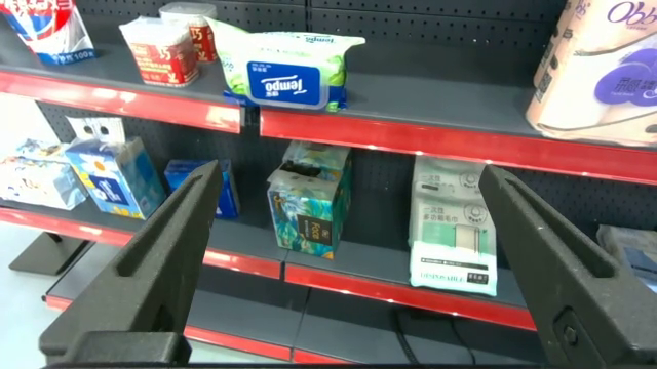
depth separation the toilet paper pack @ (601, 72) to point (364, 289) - 13.6 inches
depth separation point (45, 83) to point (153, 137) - 16.4 inches
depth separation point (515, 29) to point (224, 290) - 17.6 inches
